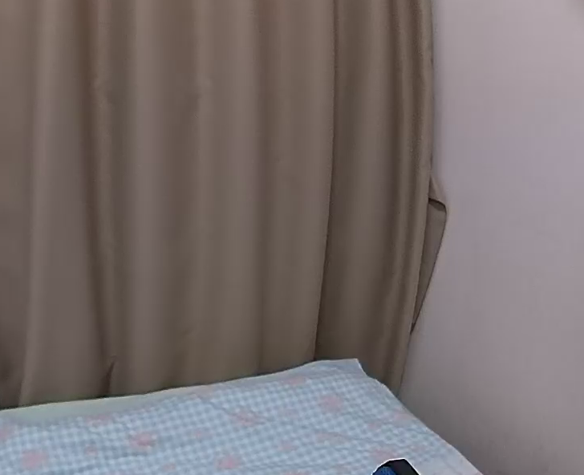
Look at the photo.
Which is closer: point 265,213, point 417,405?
Point 265,213

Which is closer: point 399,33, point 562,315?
Point 562,315

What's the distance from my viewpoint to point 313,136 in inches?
About 41.4 in

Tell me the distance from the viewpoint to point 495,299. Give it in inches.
About 41.3 in

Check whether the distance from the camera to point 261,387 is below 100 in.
Yes

